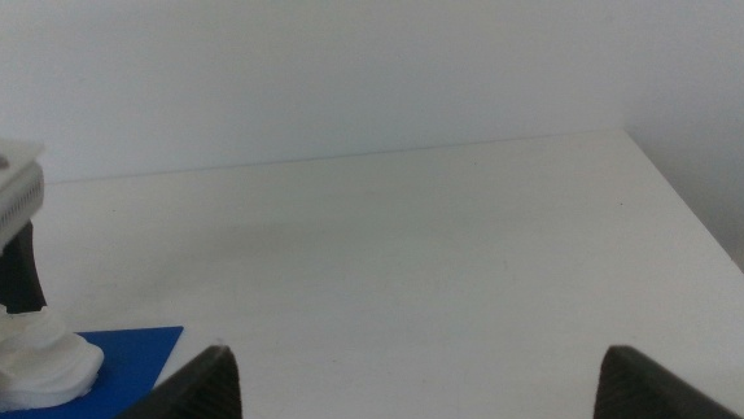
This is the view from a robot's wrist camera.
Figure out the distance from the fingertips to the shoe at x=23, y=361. 316 millimetres
